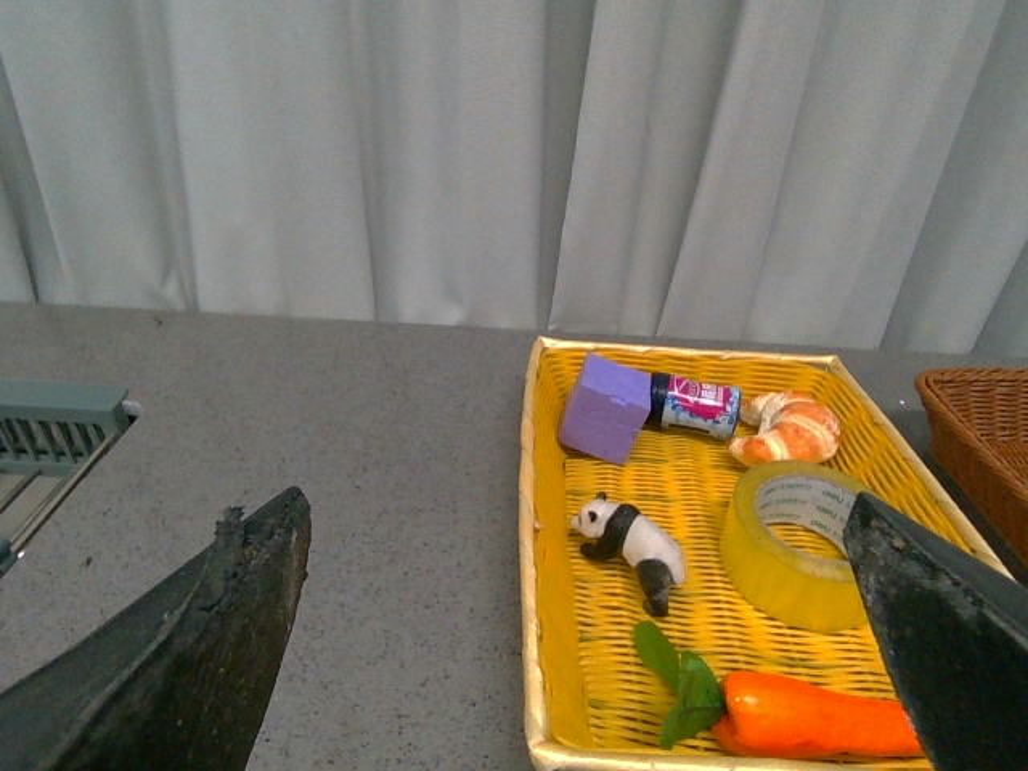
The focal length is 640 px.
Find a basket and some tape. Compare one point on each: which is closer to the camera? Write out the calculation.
Basket: at (598, 707), depth: about 35.1 cm
Tape: at (805, 590), depth: about 39.2 cm
Compare the depths: 35.1 < 39.2
Answer: basket
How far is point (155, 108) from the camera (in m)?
0.632
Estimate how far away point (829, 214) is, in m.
0.662
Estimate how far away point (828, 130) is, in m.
0.618
